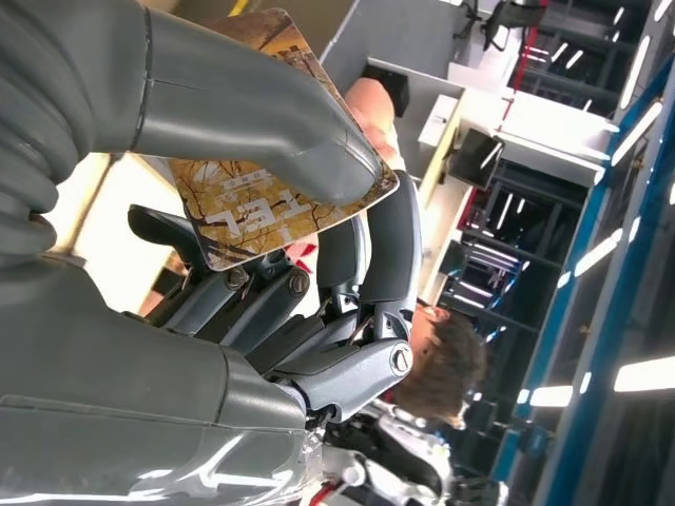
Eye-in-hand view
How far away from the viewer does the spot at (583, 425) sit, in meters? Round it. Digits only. 3.35
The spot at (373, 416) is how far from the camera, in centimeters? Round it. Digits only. 196
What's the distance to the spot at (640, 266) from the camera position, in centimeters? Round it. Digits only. 355
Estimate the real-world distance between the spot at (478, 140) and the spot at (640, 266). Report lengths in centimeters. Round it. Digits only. 187
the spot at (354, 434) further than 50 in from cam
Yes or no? yes
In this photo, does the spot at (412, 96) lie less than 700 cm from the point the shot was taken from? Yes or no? yes
